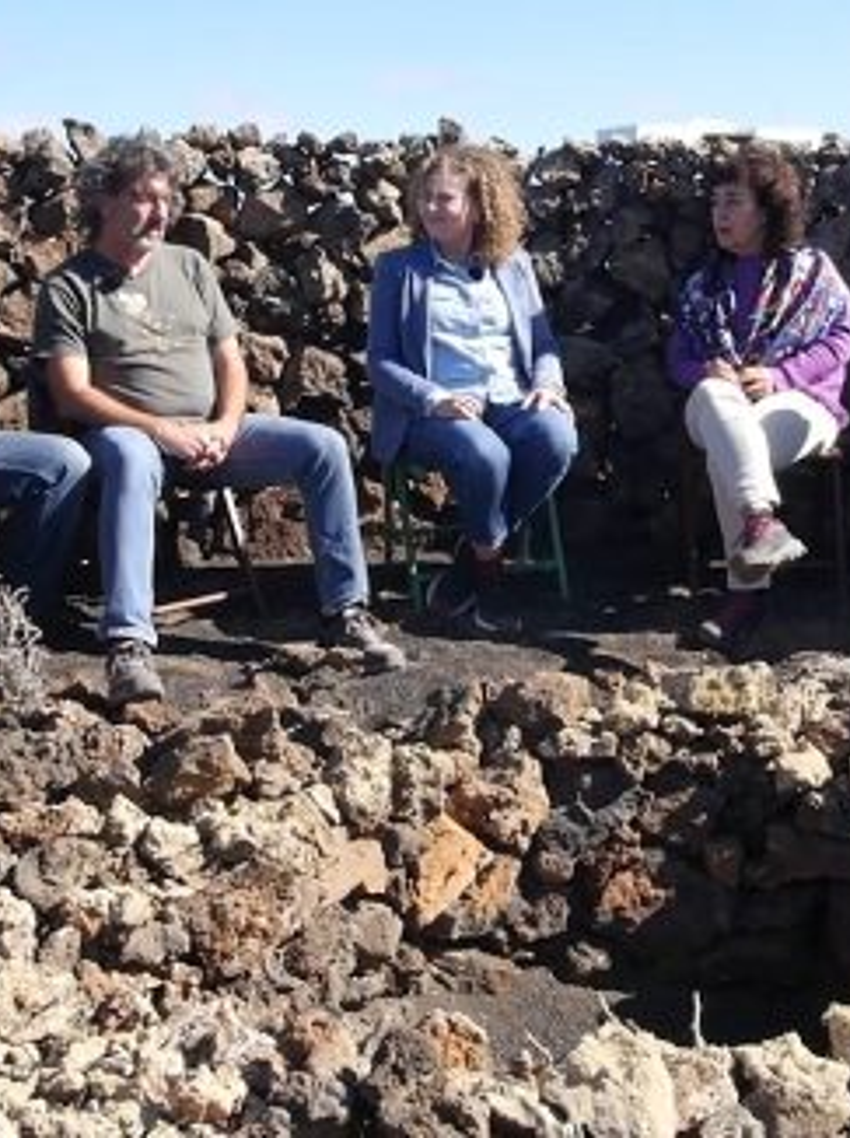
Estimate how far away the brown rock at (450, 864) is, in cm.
636.3
